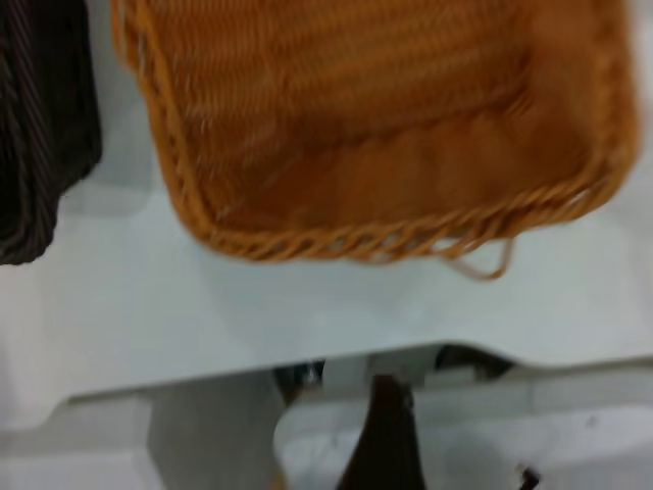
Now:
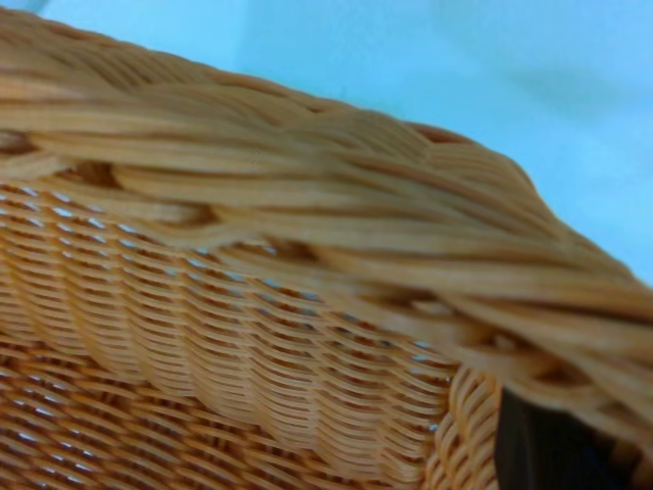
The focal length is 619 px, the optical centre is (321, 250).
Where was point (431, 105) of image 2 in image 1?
out of view
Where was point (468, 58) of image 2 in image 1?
out of view
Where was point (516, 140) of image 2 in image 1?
out of view
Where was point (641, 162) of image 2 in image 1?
out of view
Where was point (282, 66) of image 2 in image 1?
out of view
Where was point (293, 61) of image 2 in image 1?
out of view
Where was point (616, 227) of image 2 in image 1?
out of view
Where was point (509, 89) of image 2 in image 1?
out of view
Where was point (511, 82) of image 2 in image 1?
out of view
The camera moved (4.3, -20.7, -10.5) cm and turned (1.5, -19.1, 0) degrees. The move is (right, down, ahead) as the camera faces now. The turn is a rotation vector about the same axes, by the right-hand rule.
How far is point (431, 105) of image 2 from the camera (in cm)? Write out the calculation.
In image 1: out of view, so can't triangulate
Depth ≈ 34.3 cm
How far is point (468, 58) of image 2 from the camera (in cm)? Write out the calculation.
In image 1: out of view, so can't triangulate
Depth ≈ 32.1 cm
